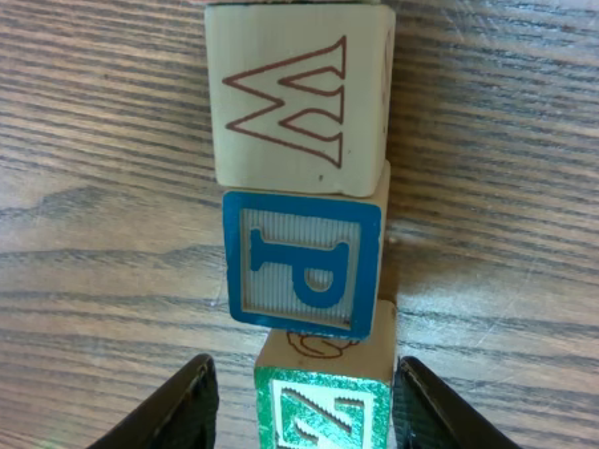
I'm trying to figure out if point <59, 72> or point <550, 97> is closer to the camera. Which?
Point <550, 97> is nearer the lens.

From this vantage point, how far off is point <175, 112>? A rough figure will do.
Depth: 11 centimeters.

Estimate, in the real 3D scene, the distance from point <59, 72> to point <385, 363>. A rough figure will do.
Just about 11 centimeters.

Guess how far point <296, 377> is from the lens. A rough figure will do.
Around 9 centimeters.

Camera-to-point <365, 421> range? A rough figure will do.
It's about 9 centimeters away.

Could you tell me how far apart point <175, 112> and point <550, 97> really are? A rough figure will do.
Around 9 centimeters.

